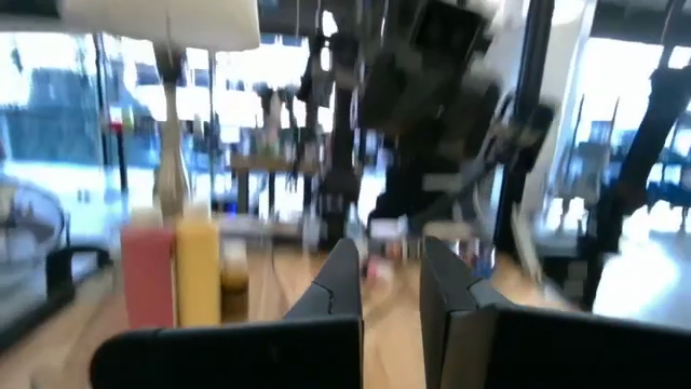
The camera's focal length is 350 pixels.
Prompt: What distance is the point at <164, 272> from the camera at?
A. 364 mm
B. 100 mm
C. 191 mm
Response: A

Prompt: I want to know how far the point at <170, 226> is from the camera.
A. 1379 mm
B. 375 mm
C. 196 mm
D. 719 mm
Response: B

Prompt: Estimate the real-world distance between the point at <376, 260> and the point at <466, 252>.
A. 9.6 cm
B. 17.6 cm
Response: B

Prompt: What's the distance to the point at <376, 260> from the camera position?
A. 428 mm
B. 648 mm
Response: B

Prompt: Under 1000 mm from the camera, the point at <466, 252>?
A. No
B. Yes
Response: B

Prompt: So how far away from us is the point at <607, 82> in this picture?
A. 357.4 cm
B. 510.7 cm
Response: A

